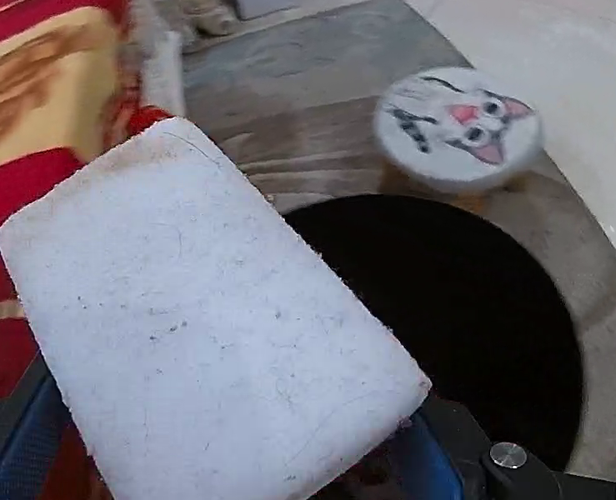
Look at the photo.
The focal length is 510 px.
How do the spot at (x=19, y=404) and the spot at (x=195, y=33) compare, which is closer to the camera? The spot at (x=19, y=404)
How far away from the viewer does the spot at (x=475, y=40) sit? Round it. 117 centimeters
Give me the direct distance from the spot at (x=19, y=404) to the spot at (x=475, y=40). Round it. 131 centimeters
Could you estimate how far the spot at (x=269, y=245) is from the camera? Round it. 10 centimeters
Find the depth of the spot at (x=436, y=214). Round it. 26 centimeters
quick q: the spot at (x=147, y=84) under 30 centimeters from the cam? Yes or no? No
